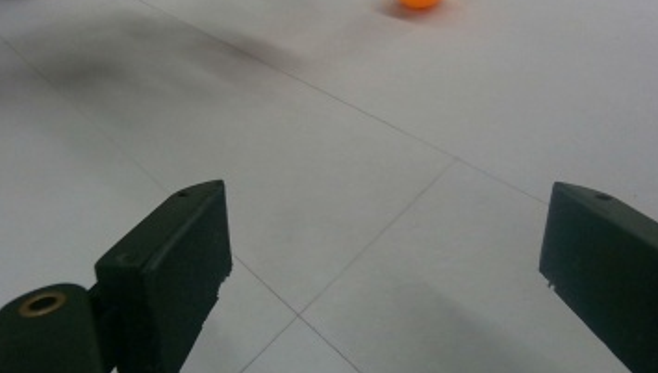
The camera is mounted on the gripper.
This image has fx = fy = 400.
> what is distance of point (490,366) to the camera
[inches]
4.6 inches.
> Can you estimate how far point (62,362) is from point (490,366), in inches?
4.2 inches.
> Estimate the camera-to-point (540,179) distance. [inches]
6.3 inches.
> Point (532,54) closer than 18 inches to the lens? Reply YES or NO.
YES.
